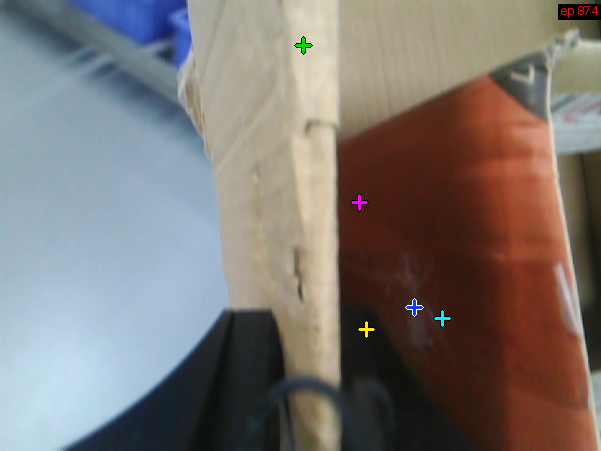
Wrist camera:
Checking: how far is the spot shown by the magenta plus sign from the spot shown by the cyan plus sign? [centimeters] approximately 6.5 cm
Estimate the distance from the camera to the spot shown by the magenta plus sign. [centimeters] approximately 20.1 cm
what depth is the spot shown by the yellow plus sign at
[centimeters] approximately 9.0 cm
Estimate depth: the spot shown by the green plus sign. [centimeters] approximately 7.3 cm
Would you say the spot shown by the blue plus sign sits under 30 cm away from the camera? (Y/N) Y
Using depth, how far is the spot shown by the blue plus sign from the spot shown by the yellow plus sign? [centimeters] approximately 8.6 cm
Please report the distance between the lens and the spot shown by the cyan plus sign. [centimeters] approximately 15.2 cm
